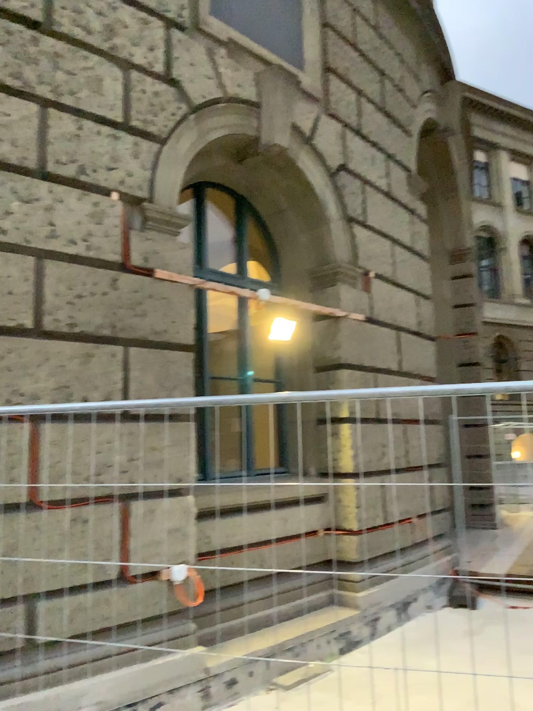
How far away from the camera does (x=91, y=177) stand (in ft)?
13.1

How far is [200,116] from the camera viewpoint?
470 centimetres

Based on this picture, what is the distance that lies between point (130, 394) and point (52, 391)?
0.51 metres

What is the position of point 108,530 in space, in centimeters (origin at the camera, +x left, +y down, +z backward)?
(95, 111, -359)

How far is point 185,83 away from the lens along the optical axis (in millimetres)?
4633

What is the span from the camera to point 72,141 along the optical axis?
12.8ft

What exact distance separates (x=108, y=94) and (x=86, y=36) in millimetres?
401

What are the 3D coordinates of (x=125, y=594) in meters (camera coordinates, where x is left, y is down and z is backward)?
(0.84, 1.48, -3.55)

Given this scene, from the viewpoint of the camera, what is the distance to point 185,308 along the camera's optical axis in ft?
14.2

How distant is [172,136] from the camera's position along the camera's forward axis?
14.6 ft

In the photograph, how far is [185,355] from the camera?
4309mm

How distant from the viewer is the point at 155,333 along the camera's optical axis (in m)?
4.12

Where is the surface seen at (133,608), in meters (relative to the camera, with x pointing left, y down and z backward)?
(0.80, 1.58, -3.59)

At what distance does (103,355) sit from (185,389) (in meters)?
0.72

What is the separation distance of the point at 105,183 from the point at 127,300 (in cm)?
82

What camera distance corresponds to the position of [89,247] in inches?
152
